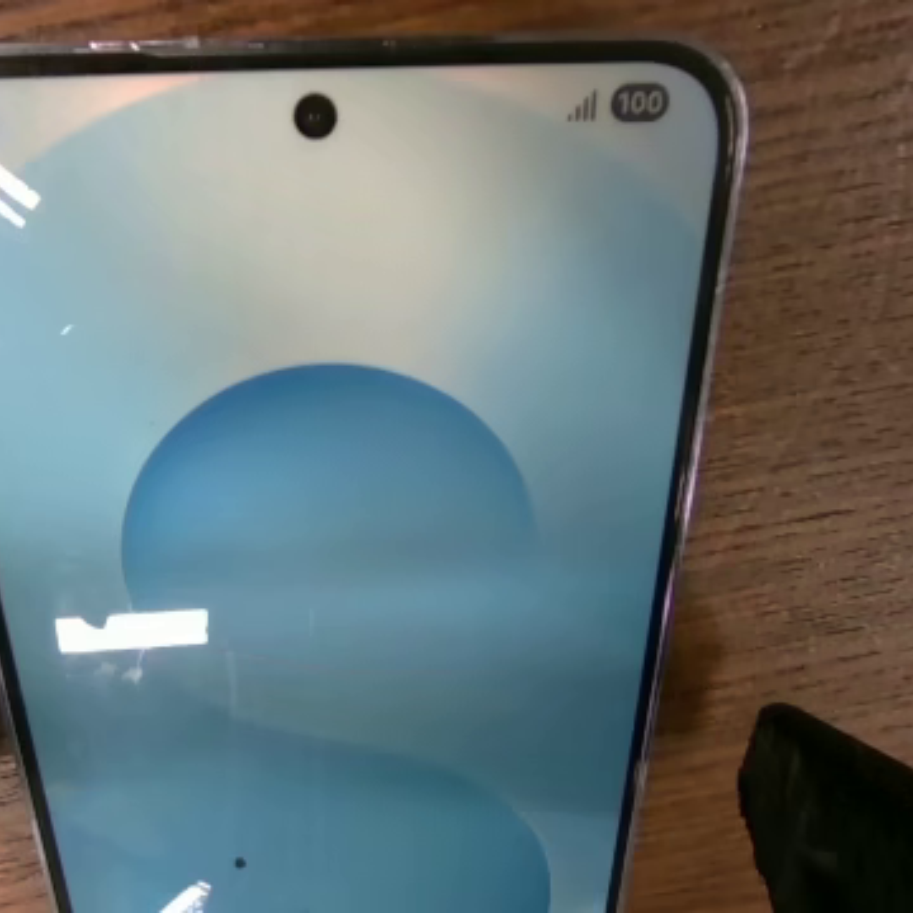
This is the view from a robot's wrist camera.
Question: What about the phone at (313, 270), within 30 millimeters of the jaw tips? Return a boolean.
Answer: false

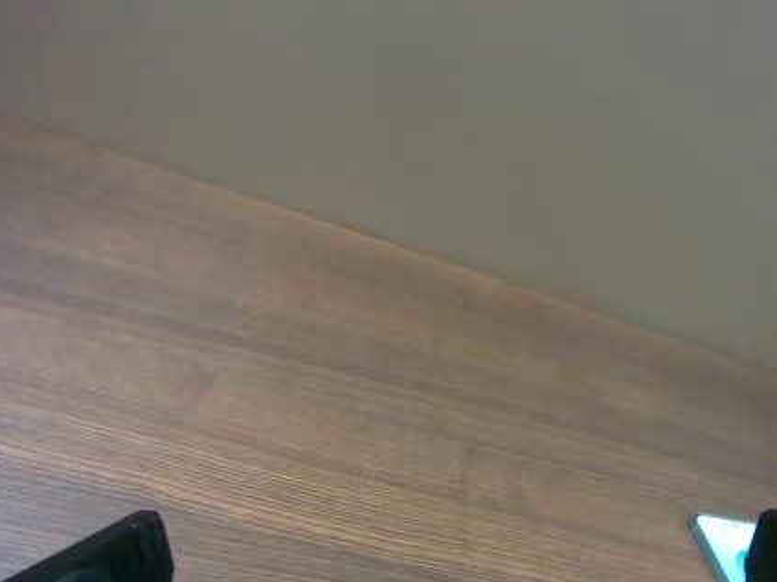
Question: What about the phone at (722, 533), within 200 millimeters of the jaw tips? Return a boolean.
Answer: false

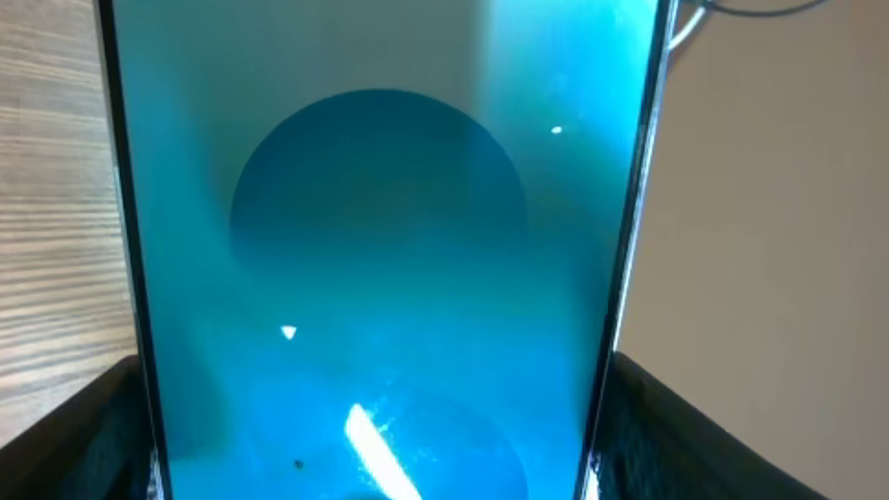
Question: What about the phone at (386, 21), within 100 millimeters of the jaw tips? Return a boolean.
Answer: true

